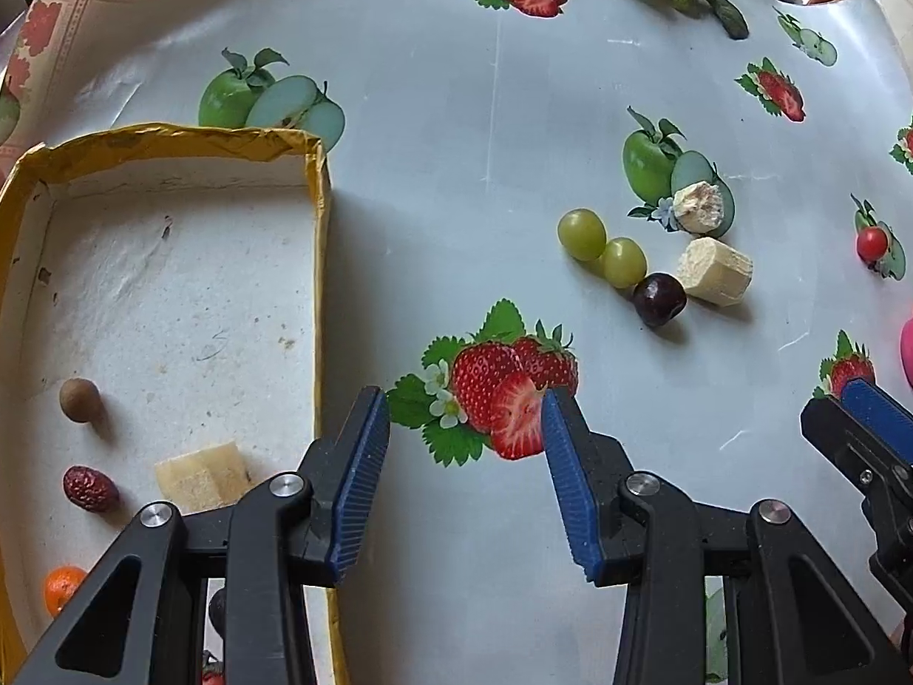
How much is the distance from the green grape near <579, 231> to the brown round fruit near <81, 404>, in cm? 25.3 centimetres
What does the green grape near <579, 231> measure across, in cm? Around 2.3 centimetres across.
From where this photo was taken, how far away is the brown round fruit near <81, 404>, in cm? Roughly 14.4 centimetres from the viewpoint.
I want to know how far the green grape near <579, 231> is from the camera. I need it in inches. It's 8.7 inches away.
